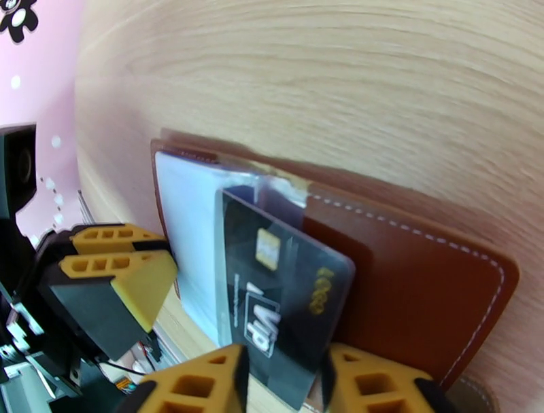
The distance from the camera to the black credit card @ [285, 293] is 8.5 cm.
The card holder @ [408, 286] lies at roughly 6.5 cm from the camera.
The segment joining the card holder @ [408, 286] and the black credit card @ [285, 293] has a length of 3.7 cm.
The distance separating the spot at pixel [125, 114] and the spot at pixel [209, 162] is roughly 12.1 cm.
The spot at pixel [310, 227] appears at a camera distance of 8.0 cm.
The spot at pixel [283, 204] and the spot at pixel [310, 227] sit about 1.1 cm from each other.
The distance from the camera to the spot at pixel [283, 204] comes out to 8.5 cm.
